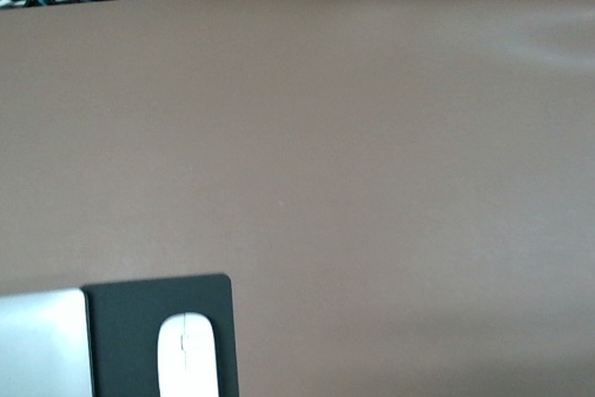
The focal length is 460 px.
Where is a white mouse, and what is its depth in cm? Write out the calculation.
Location: (189, 378)
Edges: (158, 373), (215, 369)
Size in pixels = √((215 - 158)² + (373 - 369)²) = 57 px
Actual size ≈ 5.8 cm
Depth = focal length × actual size / size in pixels = 460 × 5.8 / 57 = 46.8 cm
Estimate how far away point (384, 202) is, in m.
0.473
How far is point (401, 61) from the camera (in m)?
0.484
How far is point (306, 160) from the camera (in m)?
0.479
